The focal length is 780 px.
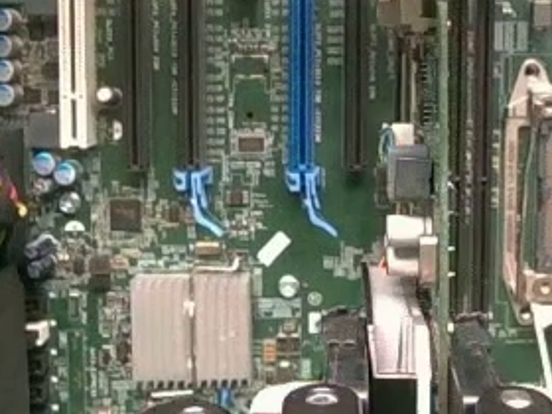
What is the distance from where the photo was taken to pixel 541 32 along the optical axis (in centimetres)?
28.1

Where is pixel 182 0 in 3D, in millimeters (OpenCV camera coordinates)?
(-34, -75, 281)

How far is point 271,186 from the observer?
298 mm

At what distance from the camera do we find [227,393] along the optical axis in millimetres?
308

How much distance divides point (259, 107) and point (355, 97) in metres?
0.037

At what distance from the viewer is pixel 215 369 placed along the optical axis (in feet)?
0.996

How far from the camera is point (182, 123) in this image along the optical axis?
0.291 metres

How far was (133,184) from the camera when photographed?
300mm

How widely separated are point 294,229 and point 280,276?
1.9cm

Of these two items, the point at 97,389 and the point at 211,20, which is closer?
the point at 211,20

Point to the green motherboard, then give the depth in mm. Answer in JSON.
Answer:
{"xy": [223, 204], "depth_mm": 299}

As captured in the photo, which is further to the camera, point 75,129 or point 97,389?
point 97,389

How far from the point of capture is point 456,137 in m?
0.287

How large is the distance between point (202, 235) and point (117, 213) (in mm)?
33

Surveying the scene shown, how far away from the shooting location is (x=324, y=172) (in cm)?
29.5

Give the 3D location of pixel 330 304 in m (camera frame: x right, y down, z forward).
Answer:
(0.022, 0.037, 0.305)

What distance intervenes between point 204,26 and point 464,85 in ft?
0.326

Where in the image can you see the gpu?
(399,223)

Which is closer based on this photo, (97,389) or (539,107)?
(539,107)
